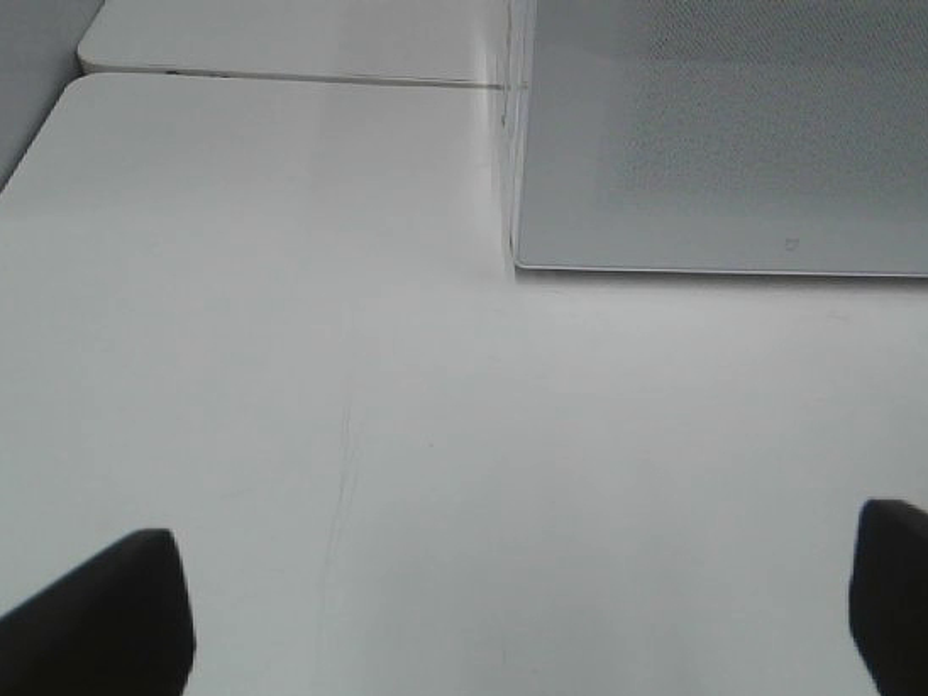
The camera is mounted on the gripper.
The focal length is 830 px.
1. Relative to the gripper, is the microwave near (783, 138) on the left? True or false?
False
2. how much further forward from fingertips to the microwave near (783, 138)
It's 39.4 cm.
